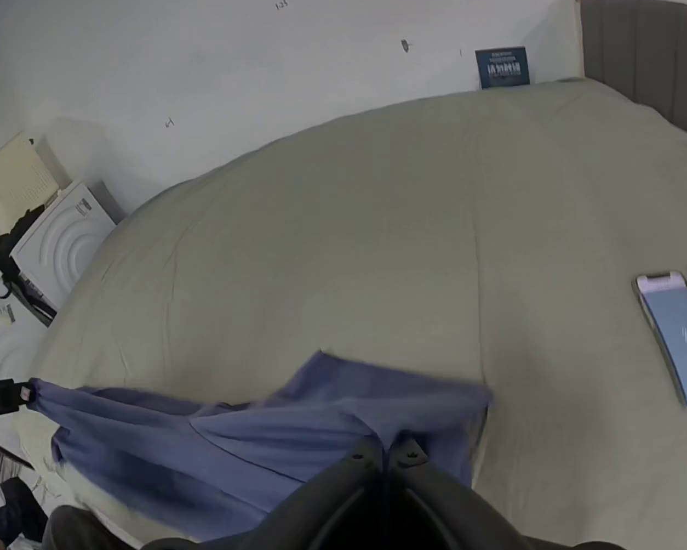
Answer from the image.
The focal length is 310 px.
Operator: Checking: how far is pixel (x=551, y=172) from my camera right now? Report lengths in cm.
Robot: 37.2 cm
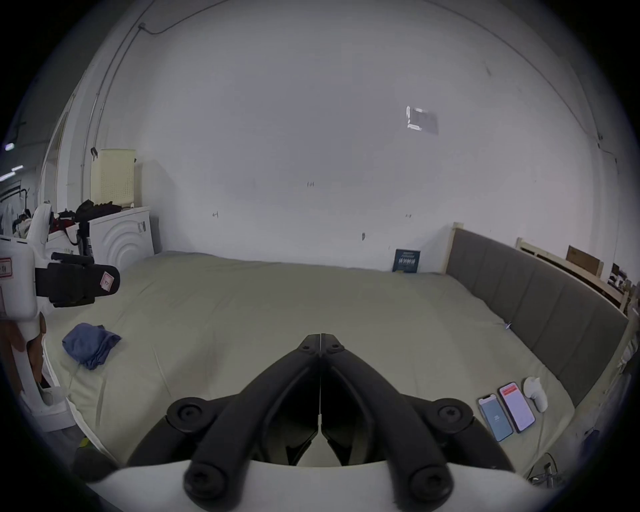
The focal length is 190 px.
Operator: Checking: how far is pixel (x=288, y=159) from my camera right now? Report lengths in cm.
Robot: 101.3 cm
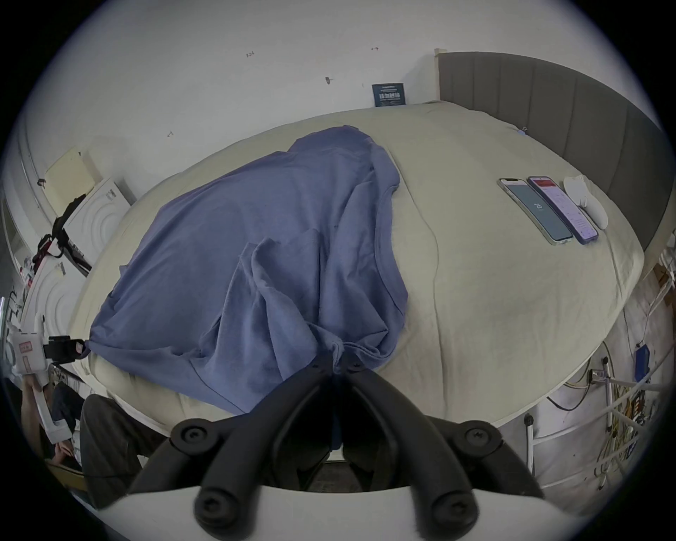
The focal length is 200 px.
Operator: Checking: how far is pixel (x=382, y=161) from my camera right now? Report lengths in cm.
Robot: 28.0 cm
